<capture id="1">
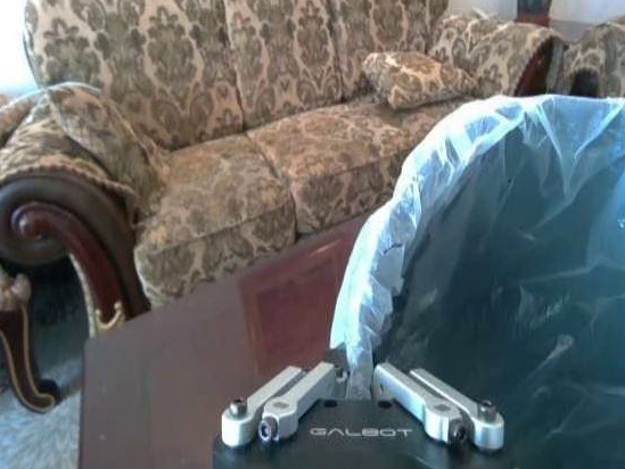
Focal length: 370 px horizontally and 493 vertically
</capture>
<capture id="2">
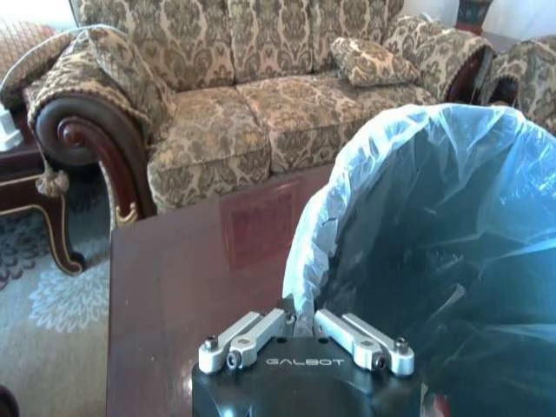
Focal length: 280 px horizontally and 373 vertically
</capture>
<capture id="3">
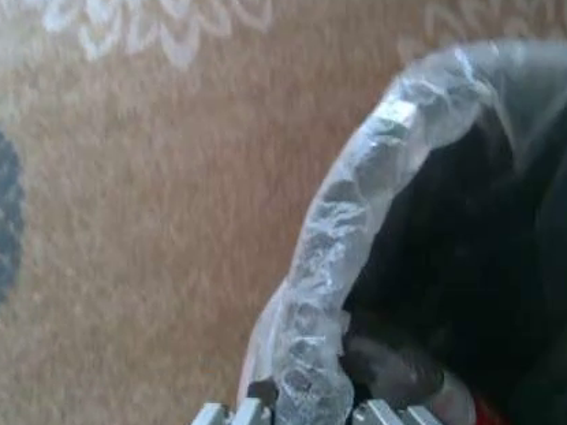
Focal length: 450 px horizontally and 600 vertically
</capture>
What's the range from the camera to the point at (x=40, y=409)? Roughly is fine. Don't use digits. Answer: Forty-eight centimetres
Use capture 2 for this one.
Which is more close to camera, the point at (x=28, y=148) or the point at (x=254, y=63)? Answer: The point at (x=28, y=148)
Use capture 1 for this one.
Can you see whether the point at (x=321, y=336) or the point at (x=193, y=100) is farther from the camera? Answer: The point at (x=193, y=100)
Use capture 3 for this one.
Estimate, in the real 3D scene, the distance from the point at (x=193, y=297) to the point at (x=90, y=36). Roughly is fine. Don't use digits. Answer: Twenty-eight centimetres
